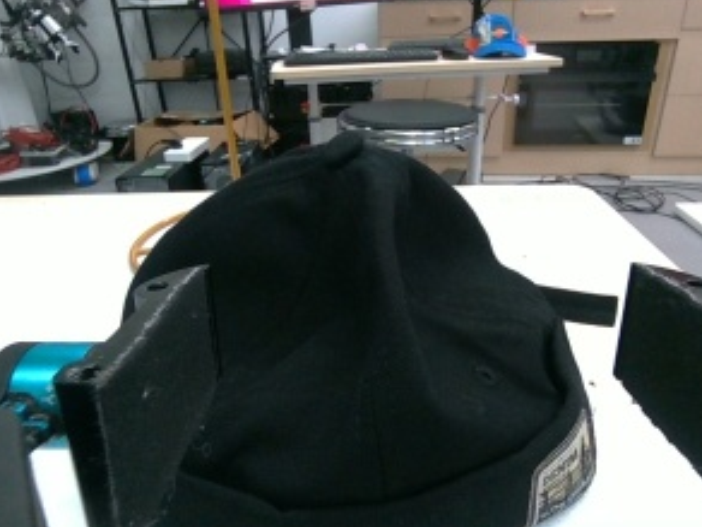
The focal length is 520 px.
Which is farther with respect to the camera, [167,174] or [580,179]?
[580,179]

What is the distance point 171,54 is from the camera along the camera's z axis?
10.475ft

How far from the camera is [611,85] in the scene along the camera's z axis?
2374 mm

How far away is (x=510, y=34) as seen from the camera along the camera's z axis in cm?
149.9

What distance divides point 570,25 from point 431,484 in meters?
2.576

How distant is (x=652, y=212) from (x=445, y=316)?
2.246 metres

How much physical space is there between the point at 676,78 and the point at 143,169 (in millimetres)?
2247

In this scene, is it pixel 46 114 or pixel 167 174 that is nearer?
pixel 167 174

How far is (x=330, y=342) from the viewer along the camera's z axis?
0.166m

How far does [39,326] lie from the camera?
0.285 meters

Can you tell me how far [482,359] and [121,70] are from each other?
11.233 ft

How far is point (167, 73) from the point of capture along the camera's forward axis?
292.4 cm

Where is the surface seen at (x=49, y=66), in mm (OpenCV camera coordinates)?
(-1775, -1160, 3120)

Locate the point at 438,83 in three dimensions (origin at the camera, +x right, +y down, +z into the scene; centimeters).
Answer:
(39.6, -81.1, 235.7)

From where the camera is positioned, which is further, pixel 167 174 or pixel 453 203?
pixel 167 174

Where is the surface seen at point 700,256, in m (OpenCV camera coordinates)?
(1.172, -0.024, 1.713)

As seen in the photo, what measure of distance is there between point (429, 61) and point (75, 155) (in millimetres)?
2110

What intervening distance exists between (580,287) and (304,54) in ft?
4.651

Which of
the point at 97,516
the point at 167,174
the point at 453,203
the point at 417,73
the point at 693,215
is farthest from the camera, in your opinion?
the point at 693,215

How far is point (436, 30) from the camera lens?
2.348 meters

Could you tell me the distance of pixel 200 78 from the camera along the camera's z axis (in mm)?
2920

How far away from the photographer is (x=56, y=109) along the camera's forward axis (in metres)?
3.221

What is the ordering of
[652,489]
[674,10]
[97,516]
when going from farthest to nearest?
[674,10]
[652,489]
[97,516]
